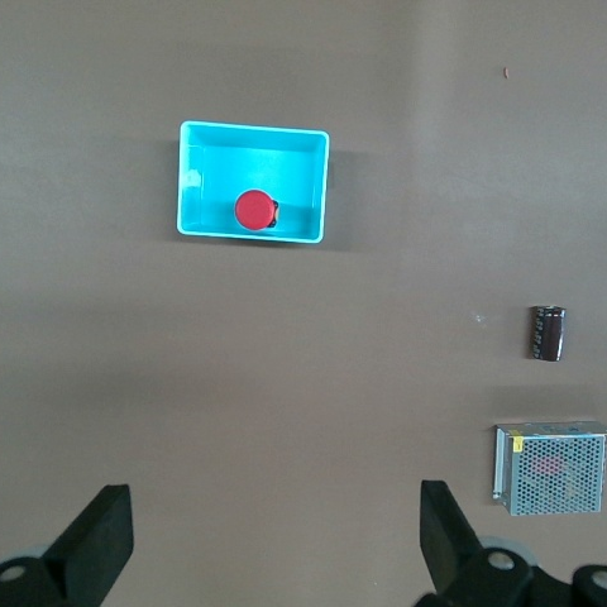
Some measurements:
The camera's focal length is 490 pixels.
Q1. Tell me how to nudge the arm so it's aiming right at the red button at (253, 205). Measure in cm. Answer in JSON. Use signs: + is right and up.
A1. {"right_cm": -4.4, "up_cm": 13.4}

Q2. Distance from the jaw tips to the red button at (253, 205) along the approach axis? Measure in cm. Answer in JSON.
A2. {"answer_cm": 32.0}

